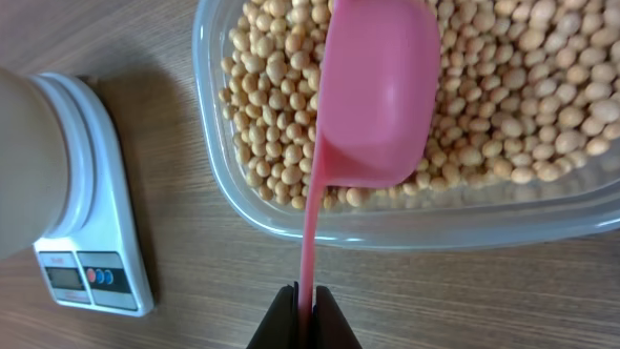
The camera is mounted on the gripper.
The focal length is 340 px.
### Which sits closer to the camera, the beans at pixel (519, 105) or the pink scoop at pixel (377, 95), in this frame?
The pink scoop

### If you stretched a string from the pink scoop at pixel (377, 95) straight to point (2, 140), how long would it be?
23.9 centimeters

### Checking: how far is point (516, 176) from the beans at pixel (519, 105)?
2.5 centimeters

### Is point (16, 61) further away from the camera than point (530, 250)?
Yep

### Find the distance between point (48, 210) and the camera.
24.6 centimeters

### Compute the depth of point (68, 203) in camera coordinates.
26.2 centimeters

